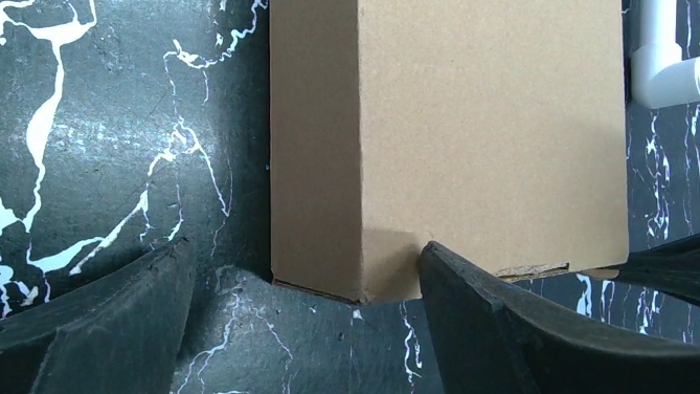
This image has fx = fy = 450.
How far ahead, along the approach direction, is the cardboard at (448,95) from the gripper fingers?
Roughly 1.9 inches

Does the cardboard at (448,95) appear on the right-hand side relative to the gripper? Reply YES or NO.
YES

